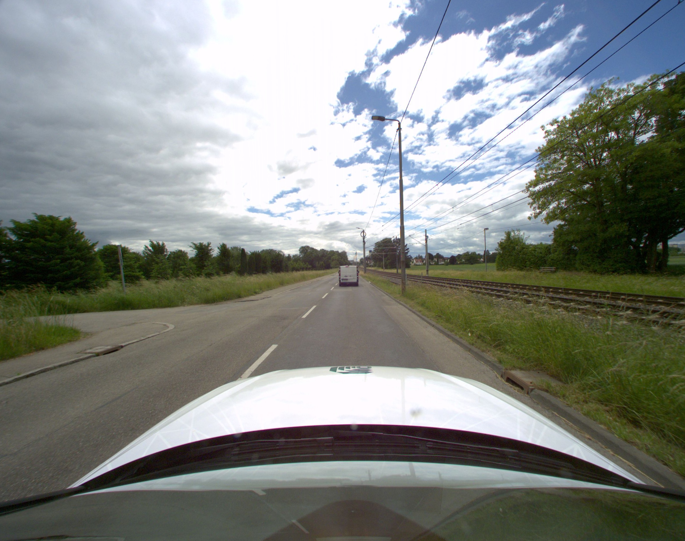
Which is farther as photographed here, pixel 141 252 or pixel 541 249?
pixel 541 249

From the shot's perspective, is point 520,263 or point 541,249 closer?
point 541,249

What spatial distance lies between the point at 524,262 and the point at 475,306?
3235 centimetres

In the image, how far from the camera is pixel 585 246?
76.8 ft

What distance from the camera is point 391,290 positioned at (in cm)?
1736

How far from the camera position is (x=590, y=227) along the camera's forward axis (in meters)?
21.6

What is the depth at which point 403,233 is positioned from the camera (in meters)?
13.1

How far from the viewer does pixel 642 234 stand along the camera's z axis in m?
21.4

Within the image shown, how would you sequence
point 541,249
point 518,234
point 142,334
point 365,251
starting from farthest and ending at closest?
point 365,251 → point 518,234 → point 541,249 → point 142,334

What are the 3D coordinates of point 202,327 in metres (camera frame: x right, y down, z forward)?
(-4.31, 1.73, 7.64)

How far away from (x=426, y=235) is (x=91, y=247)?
43757 millimetres

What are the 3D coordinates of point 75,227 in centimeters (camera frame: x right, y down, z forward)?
(-1489, -223, 1402)

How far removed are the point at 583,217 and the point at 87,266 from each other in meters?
39.9

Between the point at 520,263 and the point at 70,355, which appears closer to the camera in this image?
the point at 70,355

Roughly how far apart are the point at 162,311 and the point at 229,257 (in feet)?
68.4

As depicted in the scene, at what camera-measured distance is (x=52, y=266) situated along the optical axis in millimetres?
12583

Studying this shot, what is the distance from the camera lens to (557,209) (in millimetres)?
23849

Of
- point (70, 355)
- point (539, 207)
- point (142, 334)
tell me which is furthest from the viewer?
point (539, 207)

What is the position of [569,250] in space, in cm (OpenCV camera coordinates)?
(2326, -187, 2679)

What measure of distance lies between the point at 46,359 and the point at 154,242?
24248 mm

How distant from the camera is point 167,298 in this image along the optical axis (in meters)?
13.1

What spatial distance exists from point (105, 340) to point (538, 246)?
3848 cm

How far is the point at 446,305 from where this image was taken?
7383 mm
